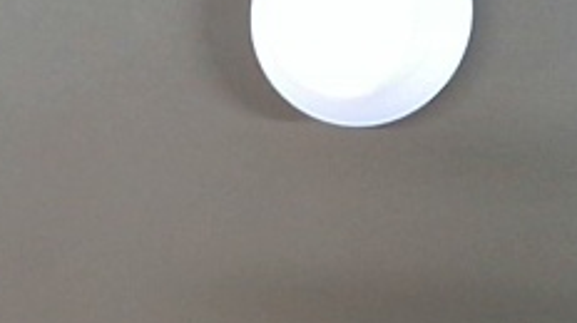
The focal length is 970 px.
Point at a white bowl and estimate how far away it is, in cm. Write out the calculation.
Location: (361, 16)
Edge pixels: (249, 14), (473, 14)
Size in the image = 473 - 249 = 224 px
Real size ~ 12.7 cm
Distance = focal length * real size / size in the image = 970 * 12.7 / 224 = 55.0 cm
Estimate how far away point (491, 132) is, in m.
0.58
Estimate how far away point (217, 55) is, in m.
0.58
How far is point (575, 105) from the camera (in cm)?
57.4
